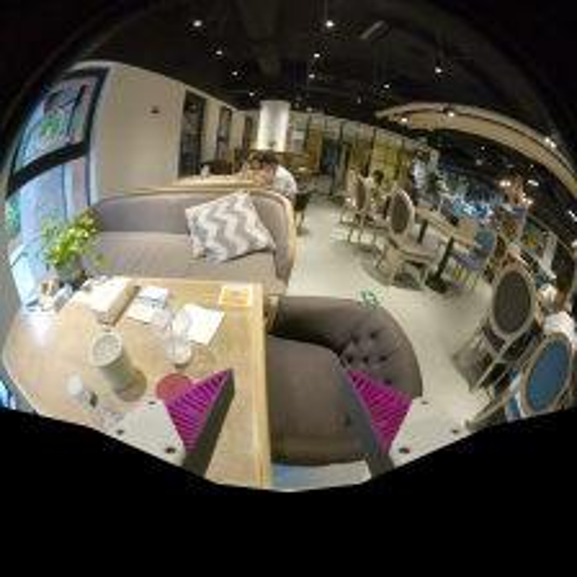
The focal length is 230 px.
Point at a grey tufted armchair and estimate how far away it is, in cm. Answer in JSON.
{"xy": [310, 341], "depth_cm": 88.0}
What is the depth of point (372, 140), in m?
5.038
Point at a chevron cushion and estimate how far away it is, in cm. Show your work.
Location: (230, 230)
Edges: (203, 244), (258, 221)
Span in the image = √((258 − 203)² + (244 − 221)²) = 60 px
True span ≈ 35.2 cm
Depth = focal length × true span / span in the image = 230 × 35.2 / 60 = 134.9 cm
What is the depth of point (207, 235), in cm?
123.8
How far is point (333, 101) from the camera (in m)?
4.115
